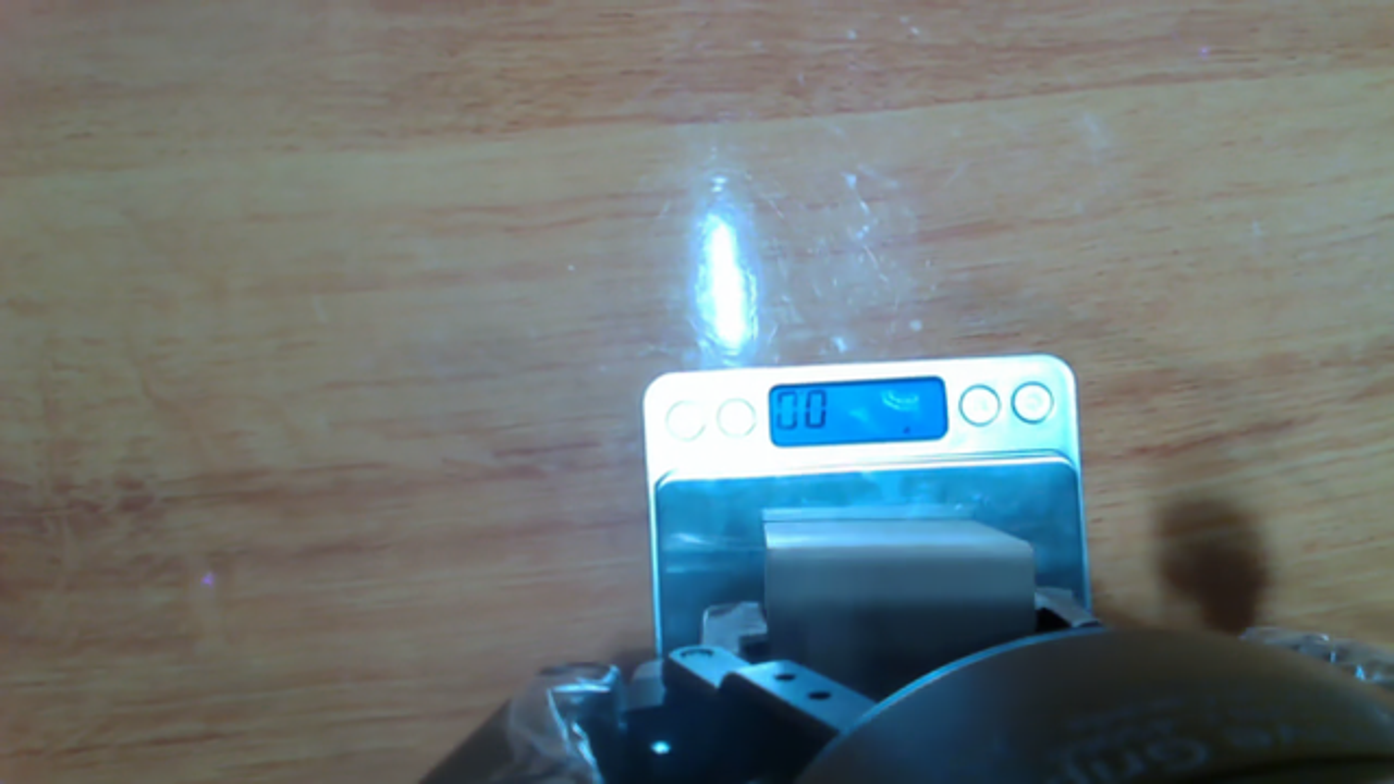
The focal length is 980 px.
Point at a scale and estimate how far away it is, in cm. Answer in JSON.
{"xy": [926, 443], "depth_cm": 24.1}
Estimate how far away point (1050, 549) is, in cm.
23.7
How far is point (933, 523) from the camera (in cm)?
20.7
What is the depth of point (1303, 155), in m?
0.250
